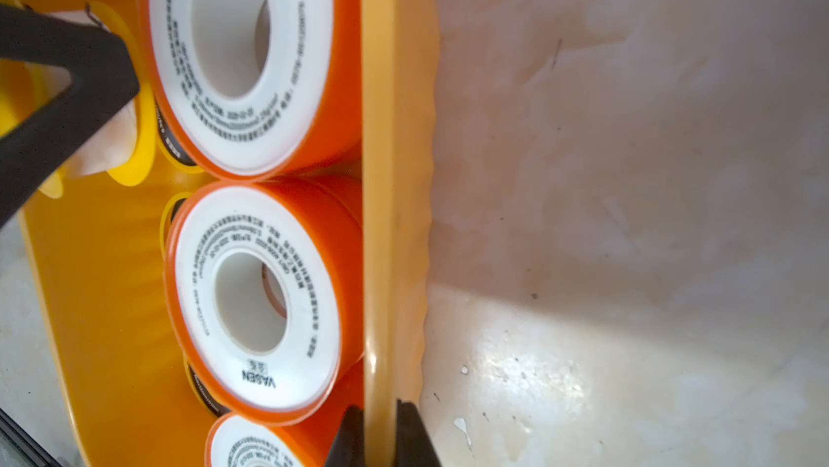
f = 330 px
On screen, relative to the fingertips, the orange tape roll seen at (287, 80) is higher.
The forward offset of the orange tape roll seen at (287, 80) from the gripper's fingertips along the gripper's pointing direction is 1.2 inches.
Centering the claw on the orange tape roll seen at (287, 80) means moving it 1.0 inches to the left and 3.3 inches up.
